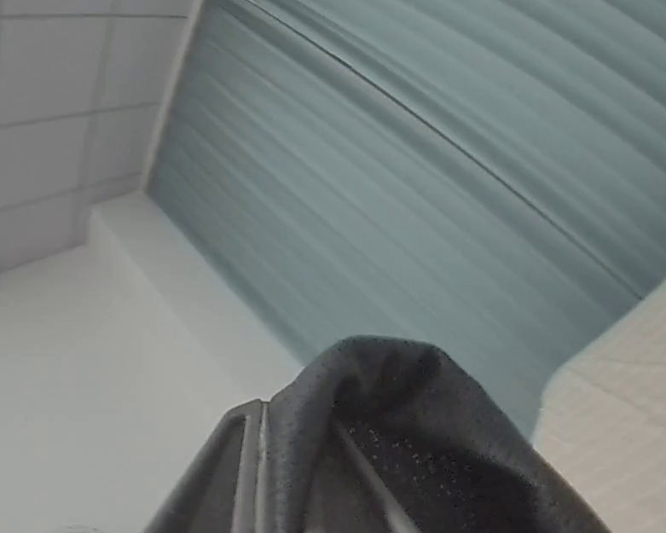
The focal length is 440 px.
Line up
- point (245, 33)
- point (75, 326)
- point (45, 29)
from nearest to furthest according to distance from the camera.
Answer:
1. point (45, 29)
2. point (245, 33)
3. point (75, 326)

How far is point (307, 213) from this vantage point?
7.674ft

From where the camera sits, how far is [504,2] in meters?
1.444

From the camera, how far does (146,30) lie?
2.047 m

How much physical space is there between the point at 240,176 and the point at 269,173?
237mm

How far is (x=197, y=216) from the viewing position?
2.831 m

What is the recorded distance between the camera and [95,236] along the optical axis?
2.851 meters

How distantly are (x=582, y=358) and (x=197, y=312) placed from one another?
6.801ft

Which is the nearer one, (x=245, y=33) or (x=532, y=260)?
(x=532, y=260)

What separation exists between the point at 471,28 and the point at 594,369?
128.6 cm

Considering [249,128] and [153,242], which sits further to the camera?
[153,242]

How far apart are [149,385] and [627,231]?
2587 mm

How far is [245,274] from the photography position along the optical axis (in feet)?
9.101

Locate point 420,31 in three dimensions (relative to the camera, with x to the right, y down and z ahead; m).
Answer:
(0.389, -0.947, 1.654)

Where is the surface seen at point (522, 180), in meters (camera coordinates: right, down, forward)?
(0.759, -0.318, 1.694)

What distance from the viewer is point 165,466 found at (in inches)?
91.78

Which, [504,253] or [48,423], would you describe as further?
[48,423]

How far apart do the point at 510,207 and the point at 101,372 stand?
2396 millimetres

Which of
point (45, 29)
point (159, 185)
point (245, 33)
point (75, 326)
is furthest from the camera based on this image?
point (159, 185)

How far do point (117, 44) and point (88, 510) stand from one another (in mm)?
2479

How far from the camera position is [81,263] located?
111.99 inches

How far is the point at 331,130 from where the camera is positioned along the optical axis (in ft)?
6.778

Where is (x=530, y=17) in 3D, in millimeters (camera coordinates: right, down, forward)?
(766, -878, 1420)
